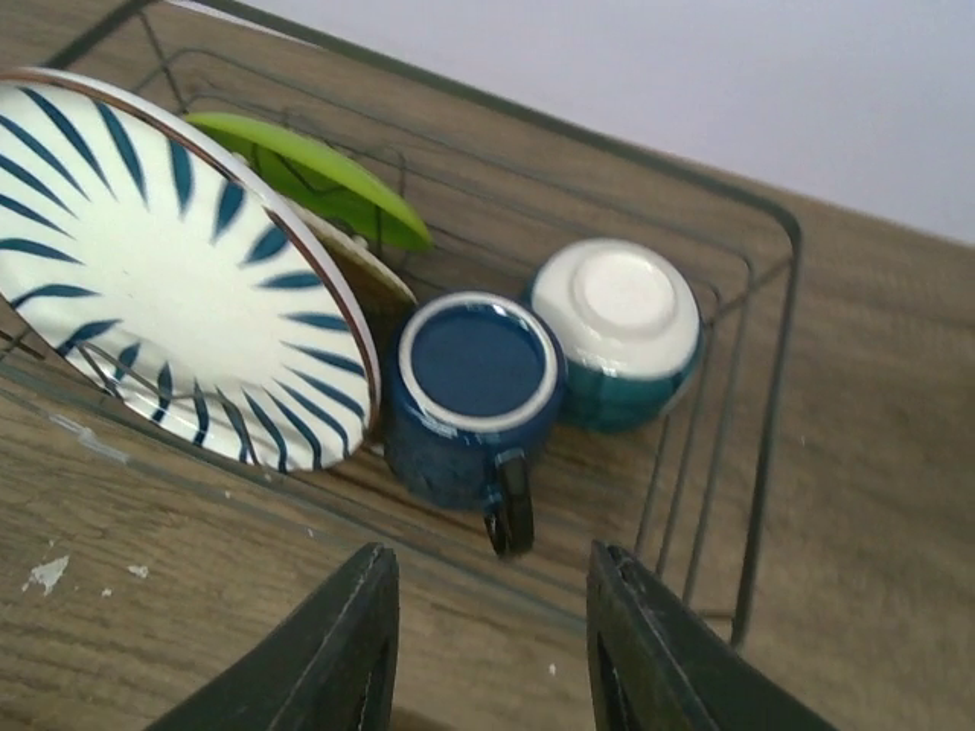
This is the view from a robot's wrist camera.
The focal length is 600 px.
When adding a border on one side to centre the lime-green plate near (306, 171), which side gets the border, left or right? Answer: left
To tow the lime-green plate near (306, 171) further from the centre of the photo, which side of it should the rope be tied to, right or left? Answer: left
